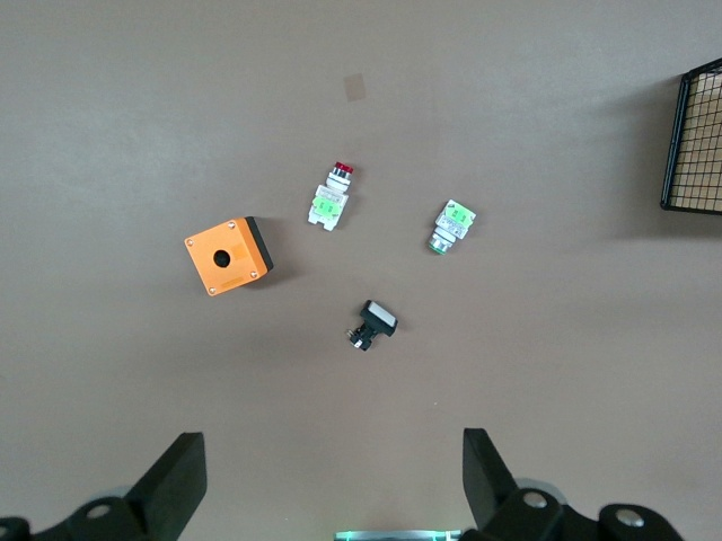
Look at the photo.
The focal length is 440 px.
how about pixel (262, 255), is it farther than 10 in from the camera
Yes
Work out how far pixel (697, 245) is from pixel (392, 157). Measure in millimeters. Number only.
397
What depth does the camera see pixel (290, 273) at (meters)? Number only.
0.590
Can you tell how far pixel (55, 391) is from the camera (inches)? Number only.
25.9
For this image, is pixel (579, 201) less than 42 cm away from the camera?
No
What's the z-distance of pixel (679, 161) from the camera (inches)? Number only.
20.3
